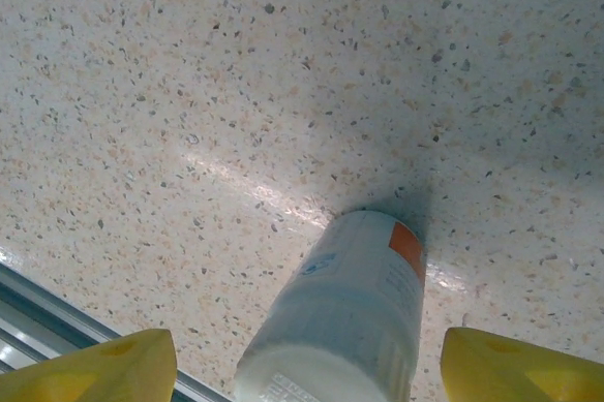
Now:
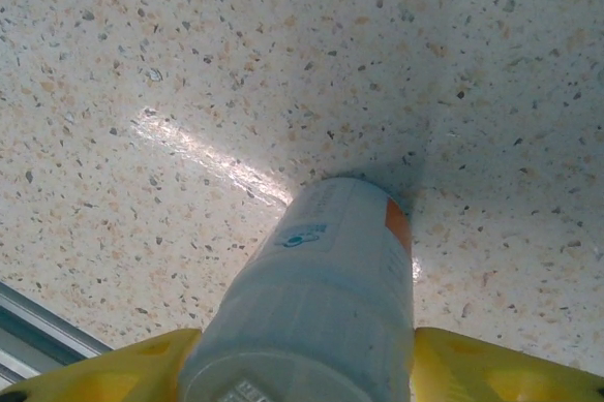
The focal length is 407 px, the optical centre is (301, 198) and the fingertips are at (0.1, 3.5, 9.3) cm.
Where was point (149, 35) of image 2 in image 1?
[187, 109]
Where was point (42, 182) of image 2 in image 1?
[111, 227]
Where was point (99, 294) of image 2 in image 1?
[158, 317]
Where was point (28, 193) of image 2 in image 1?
[100, 237]
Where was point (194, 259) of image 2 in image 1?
[233, 285]
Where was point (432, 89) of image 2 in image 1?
[412, 135]
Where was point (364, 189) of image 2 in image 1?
[372, 219]
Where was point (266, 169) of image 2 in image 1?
[284, 208]
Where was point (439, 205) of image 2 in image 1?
[430, 229]
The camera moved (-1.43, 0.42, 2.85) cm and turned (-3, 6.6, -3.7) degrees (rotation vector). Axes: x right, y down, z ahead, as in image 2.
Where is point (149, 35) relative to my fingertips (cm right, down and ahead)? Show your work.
In image 1: (187, 109)
Lens distortion: small
Without the rotation = (187, 109) rotated by (3, -6.6, 3.7) degrees = (140, 73)
Disparity in y = 73 - 35 = 38 px
Pixels from centre = 73 - 198 = -125 px
Depth = (focal length × move down - pixels from centre × move ahead) / disparity = (407 × 0.42 - (-125) × 2.85) / 38 = (170.94 - (-356.25)) / 38 = 527.19 / 38 = 13.9 cm
Right of the camera = (x - centre x) × depth / focal length = (149 - 301) × 13.9 / 407 = -5.2 cm
Down from the camera = (y - centre y) × depth / focal length = (35 - 198) × 13.9 / 407 = -5.6 cm
From the fingertips = (right, down, depth) - fingertips = (-5.2, -5.6, 13.9) - (0.1, 3.5, 9.3) = (-5.3, -9.1, 4.6) cm
Between the fingers? no
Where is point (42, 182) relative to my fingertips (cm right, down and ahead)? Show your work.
In image 1: (111, 227)
Lens distortion: small, but the shift is too small to rely on once the turn is undone
Depth ≈ 16.6 cm
Right of the camera = (x - centre x) × depth / focal length = (42 - 301) × 16.6 / 407 = -10.6 cm
Down from the camera = (y - centre y) × depth / focal length = (182 - 198) × 16.6 / 407 = -0.7 cm
From the fingertips = (right, down, depth) - fingertips = (-10.6, -0.7, 16.6) - (0.1, 3.5, 9.3) = (-10.7, -4.2, 7.3) cm
Between the fingers? no
